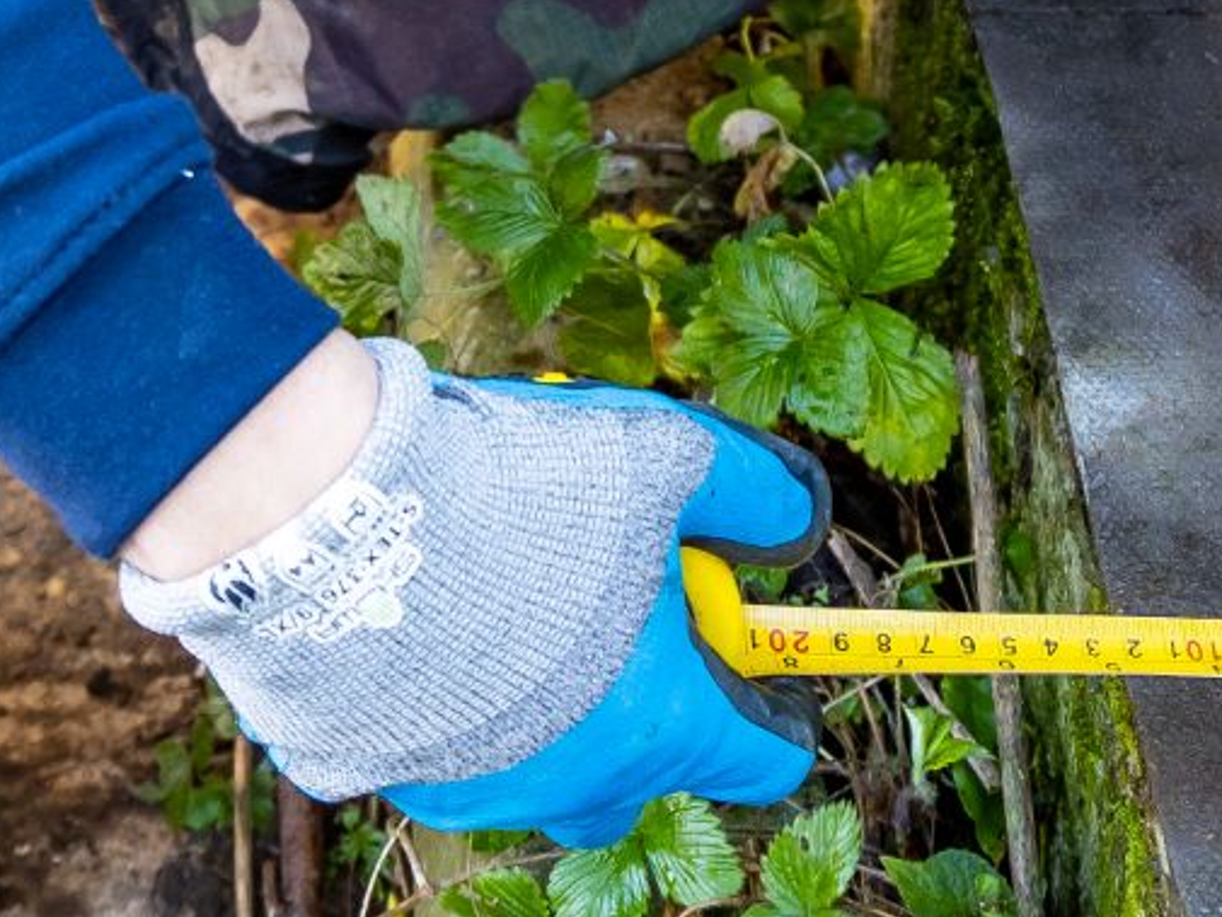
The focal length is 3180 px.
### Range to the grey and blue work glove at (509, 610)? No need to be exact. Write numbers in words.
seventy-two centimetres

### Tell me the distance between the yellow tape measure at (1153, 644) and point (606, 451). No need to be exact. Write numbers in words.
fifteen centimetres

### Along the viewing direction, how far away is the yellow tape measure? No need to be exact. Write numbers in words.
seventy-nine centimetres

### For this image, determine the depth of point (1094, 54). No need to be exact. Write numbers in words.
one hundred six centimetres

### Estimate how far from the lens point (107, 112) is. No need to be exact. Write numbers in words.
sixty-eight centimetres

